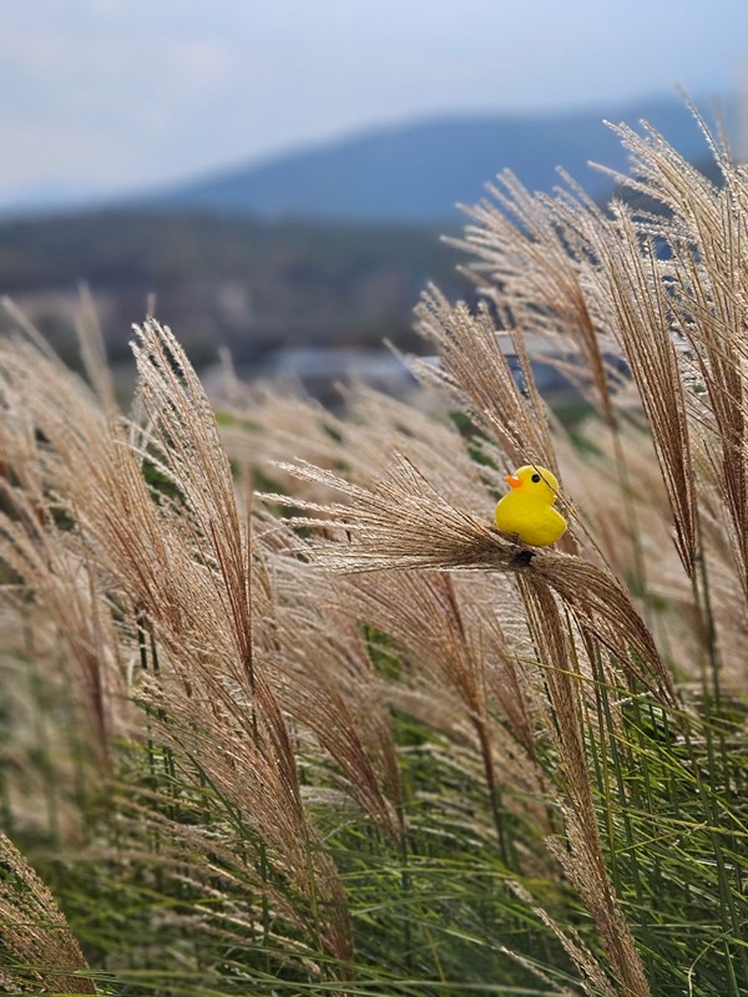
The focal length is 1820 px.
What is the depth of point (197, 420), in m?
1.109
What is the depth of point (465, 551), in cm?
101.3
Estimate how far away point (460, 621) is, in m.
1.261
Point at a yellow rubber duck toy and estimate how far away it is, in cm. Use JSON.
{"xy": [531, 507], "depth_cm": 103.1}
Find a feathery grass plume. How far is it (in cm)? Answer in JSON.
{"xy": [540, 283], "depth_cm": 135.9}
